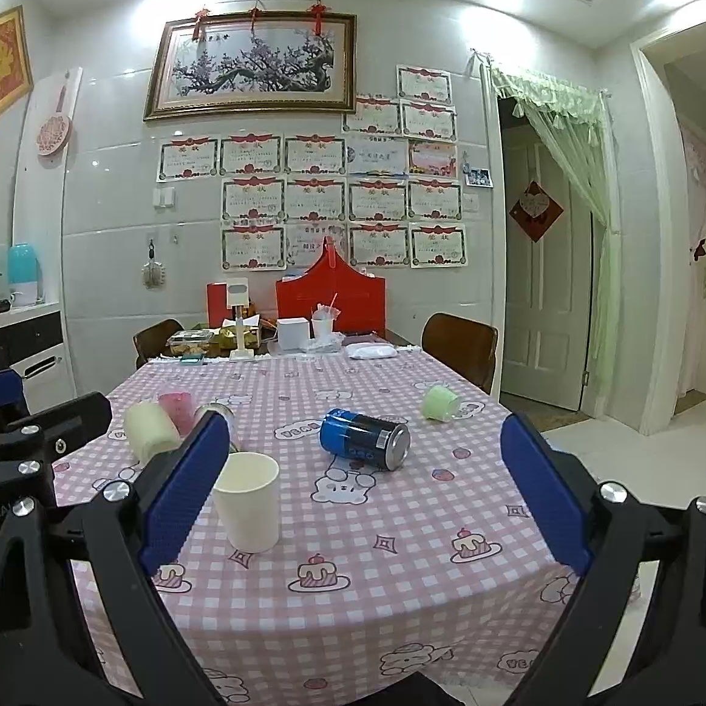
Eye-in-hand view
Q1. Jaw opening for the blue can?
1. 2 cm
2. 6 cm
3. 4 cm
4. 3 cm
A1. 2

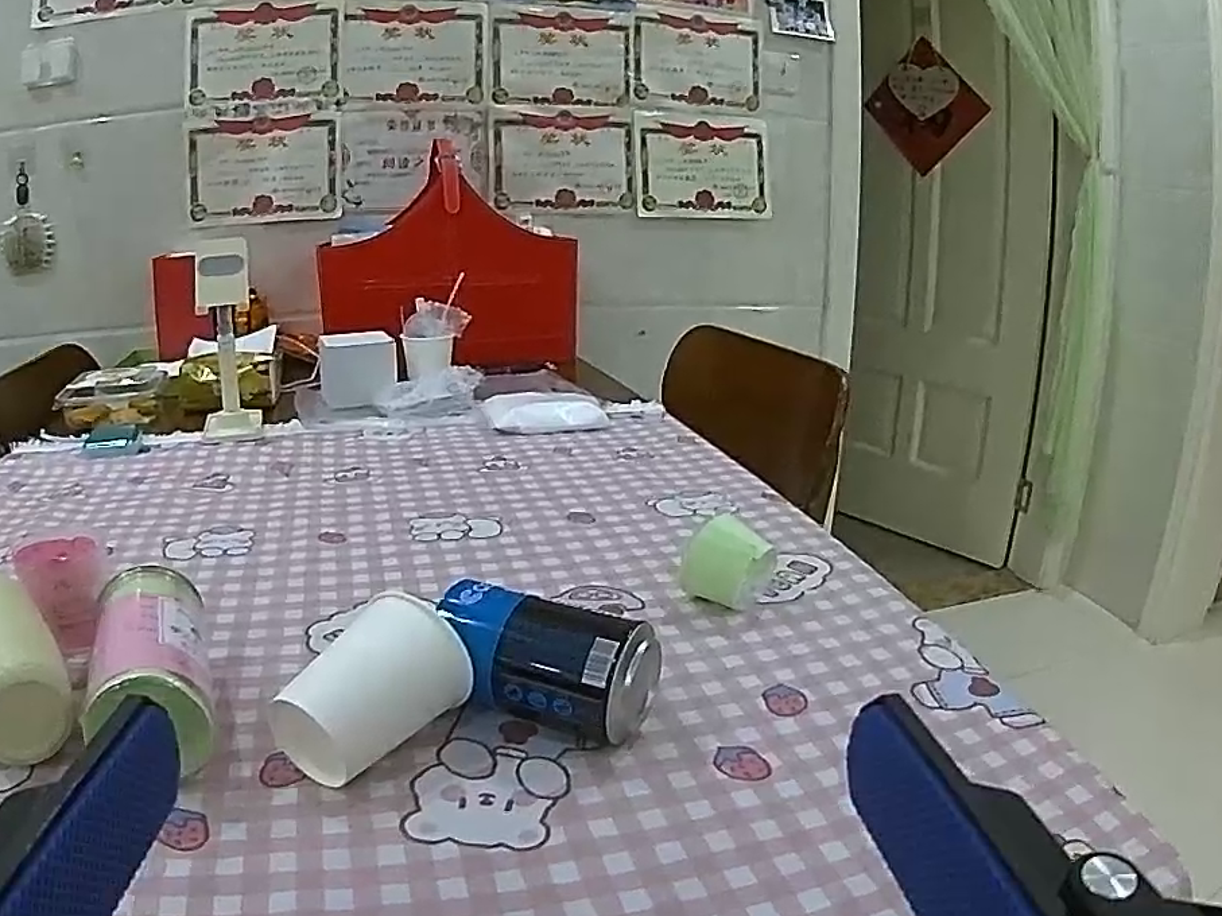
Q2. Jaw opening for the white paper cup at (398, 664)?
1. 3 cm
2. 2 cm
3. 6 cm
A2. 3

